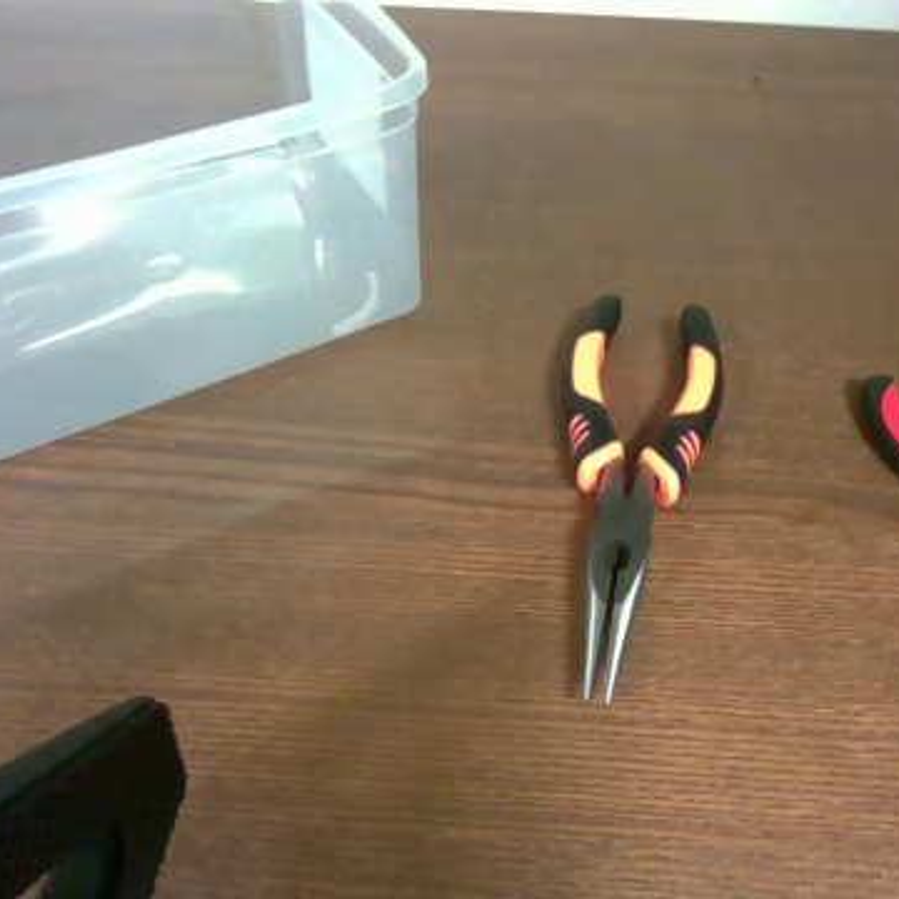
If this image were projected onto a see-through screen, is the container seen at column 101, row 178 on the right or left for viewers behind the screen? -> right
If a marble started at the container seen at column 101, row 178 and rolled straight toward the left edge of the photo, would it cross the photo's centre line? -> no
